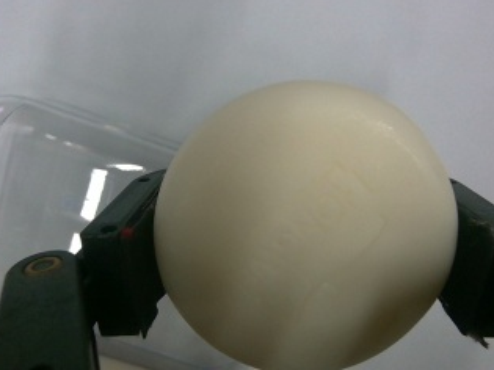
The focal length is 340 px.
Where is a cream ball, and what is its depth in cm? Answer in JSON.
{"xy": [305, 220], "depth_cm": 6.7}
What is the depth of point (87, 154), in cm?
14.4
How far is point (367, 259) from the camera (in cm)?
6.8
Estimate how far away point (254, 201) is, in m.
0.067
